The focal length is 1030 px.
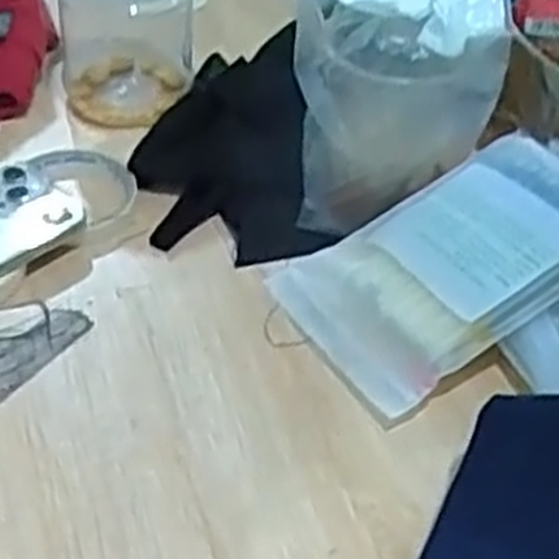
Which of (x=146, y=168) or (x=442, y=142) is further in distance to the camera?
(x=146, y=168)

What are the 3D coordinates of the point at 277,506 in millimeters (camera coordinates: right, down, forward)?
(-1, 102, 467)

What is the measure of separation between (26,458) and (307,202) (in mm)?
257

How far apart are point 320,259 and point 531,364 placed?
0.419ft

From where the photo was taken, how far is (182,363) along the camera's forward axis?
0.520m

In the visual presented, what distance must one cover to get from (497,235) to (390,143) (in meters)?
0.096

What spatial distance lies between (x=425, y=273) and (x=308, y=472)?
4.79 inches

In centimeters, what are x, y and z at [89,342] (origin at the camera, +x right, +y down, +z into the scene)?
(-9.8, 3.2, 52.5)

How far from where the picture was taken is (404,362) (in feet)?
1.671

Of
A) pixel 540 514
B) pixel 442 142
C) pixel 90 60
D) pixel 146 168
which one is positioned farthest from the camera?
pixel 90 60

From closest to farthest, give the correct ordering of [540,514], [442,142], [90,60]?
[540,514], [442,142], [90,60]

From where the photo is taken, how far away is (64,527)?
0.449m

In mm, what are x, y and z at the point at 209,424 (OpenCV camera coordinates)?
(-34, 70, 496)

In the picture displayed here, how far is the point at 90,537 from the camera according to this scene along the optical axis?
0.448m

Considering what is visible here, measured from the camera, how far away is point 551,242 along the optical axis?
0.529 m

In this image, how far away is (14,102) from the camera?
0.731 m

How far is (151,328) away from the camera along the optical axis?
531mm

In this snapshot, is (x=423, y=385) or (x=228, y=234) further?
(x=228, y=234)

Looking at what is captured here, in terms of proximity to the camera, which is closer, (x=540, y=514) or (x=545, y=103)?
(x=540, y=514)

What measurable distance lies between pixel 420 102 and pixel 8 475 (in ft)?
0.990

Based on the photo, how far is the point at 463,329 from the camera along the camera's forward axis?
0.512 m

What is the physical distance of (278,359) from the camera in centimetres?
53.0

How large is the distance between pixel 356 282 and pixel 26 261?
0.682 feet
